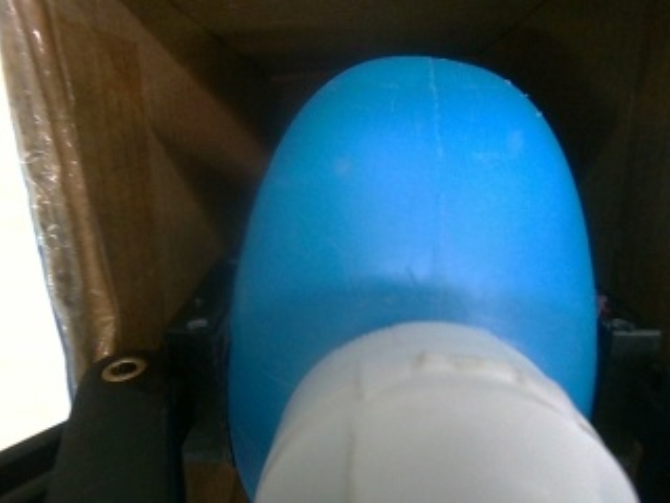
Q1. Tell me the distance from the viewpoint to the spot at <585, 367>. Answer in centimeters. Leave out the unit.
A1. 7.2

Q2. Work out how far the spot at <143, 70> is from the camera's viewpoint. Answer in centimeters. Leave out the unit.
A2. 7.5

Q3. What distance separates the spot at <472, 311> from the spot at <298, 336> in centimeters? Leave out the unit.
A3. 2.5

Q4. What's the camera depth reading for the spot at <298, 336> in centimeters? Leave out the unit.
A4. 6.7

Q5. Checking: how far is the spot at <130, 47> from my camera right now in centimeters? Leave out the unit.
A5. 7.1

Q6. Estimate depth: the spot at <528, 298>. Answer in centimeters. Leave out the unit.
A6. 6.7

